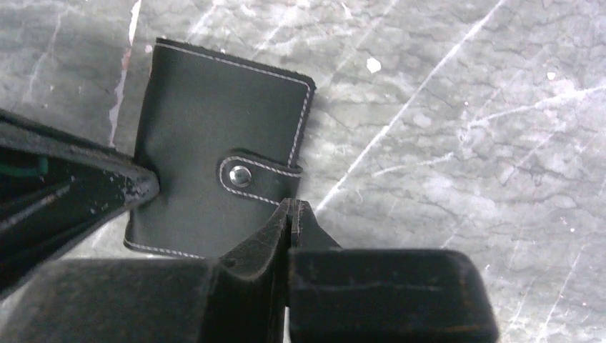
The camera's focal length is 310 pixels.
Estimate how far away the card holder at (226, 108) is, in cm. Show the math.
Actual size ~ 8.2 cm
Edges: (137, 142), (301, 170)
Apparent size = sqrt((301 - 137)**2 + (170 - 142)**2) = 166 px
Distance = focal length * actual size / apparent size = 310 * 8.2 / 166 = 15.3 cm
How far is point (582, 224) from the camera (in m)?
0.19
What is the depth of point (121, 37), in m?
0.15
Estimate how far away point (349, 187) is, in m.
0.17
